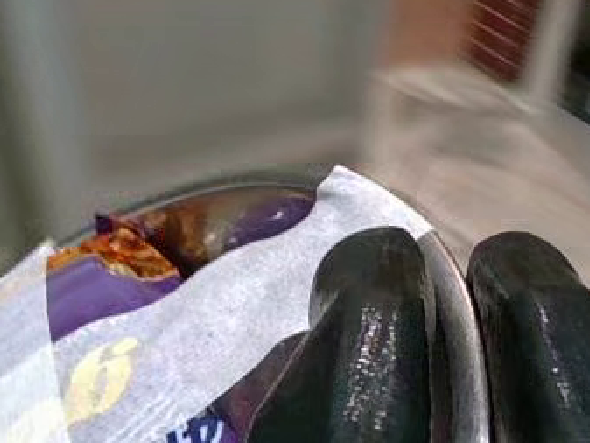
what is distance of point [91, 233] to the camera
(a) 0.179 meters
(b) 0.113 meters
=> (a)
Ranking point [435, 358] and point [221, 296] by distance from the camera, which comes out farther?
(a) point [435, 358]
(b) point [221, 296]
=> (b)
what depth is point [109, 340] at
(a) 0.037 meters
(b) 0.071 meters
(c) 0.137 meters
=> (c)
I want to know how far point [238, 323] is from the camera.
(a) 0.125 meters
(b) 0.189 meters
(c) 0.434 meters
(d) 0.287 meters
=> (a)
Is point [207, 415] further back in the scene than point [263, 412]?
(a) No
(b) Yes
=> (b)
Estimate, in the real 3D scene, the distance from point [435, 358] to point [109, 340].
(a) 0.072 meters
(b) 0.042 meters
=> (a)
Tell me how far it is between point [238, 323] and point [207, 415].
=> 0.017 meters
